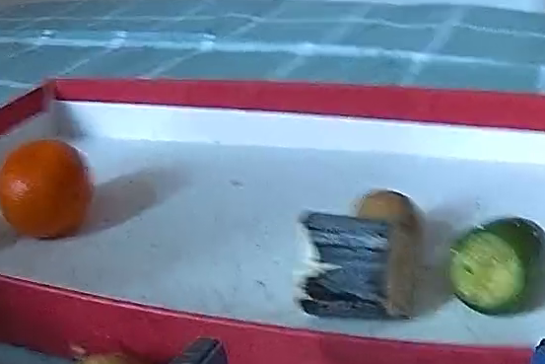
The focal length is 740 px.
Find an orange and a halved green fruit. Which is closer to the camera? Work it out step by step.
Orange: at (43, 188), depth ≈ 28.0 cm
Halved green fruit: at (497, 267), depth ≈ 23.4 cm
Compare the depths: 23.4 < 28.0
Closer to the camera: halved green fruit
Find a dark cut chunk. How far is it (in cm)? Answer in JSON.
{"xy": [354, 280], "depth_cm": 22.9}
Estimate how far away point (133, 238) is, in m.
0.296
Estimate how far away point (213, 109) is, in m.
0.379
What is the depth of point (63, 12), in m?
0.745
